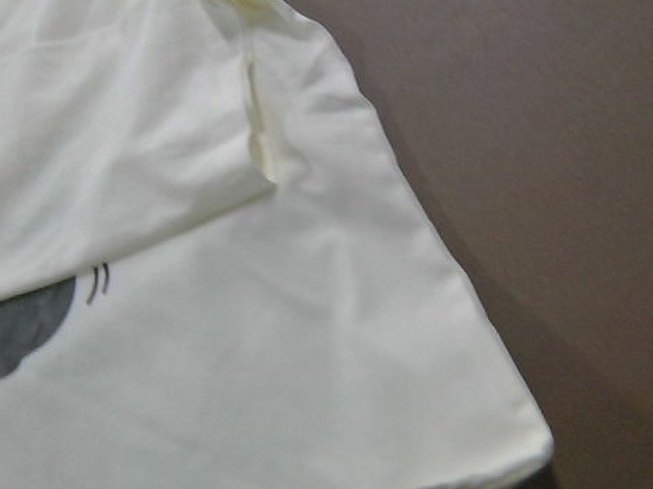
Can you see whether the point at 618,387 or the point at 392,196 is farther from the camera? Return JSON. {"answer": "point at 392,196"}
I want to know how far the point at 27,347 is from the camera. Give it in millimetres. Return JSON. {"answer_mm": 312}
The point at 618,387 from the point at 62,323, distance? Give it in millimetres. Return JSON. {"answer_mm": 244}
